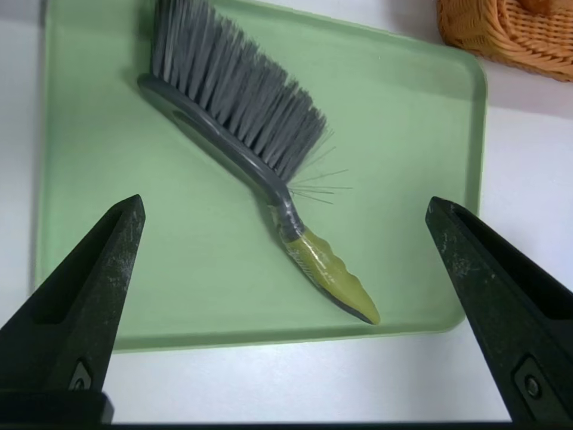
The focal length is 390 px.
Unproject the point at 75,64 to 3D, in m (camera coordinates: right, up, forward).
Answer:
(-0.149, 0.107, 0.259)

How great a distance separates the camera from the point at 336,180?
34.4 cm

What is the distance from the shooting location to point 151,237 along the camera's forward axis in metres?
0.284

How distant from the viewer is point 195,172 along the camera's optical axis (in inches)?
11.61

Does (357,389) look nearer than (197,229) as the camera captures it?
No

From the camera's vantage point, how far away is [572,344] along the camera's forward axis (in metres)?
0.073

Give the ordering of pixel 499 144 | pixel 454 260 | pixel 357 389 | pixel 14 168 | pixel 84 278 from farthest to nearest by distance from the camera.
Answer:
pixel 499 144 → pixel 357 389 → pixel 14 168 → pixel 454 260 → pixel 84 278

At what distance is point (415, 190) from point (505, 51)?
5.19 inches

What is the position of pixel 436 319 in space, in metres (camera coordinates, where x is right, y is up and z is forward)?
(0.148, -0.104, 0.394)

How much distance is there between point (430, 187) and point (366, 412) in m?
0.223

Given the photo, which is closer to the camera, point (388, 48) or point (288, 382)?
point (288, 382)

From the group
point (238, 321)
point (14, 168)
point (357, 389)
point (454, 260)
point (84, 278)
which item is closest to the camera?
point (84, 278)

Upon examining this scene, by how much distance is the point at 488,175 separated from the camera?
16.39 inches

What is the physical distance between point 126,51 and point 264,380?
283 millimetres

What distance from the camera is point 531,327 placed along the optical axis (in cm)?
8.0

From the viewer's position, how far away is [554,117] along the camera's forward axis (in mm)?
453

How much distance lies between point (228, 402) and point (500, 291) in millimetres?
279

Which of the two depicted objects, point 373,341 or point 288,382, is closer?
point 288,382

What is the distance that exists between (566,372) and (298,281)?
266 mm

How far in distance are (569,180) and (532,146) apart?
0.069 m

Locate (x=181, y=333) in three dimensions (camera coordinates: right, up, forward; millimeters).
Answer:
(-83, -93, 294)

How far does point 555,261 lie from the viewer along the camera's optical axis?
46.0cm

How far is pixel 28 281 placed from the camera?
0.252m
